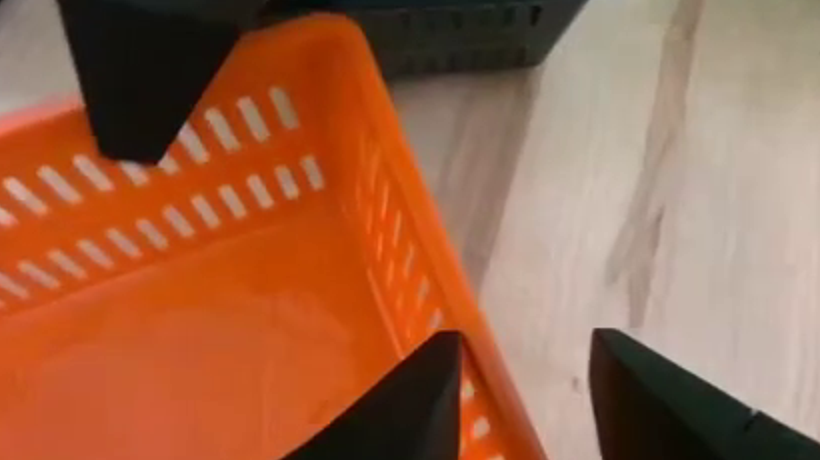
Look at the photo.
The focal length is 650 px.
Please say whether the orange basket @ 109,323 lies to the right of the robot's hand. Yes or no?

No.

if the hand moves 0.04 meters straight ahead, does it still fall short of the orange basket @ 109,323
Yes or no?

Yes.

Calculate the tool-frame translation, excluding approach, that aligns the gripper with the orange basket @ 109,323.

Left 0.105 meters / down 0.025 meters.

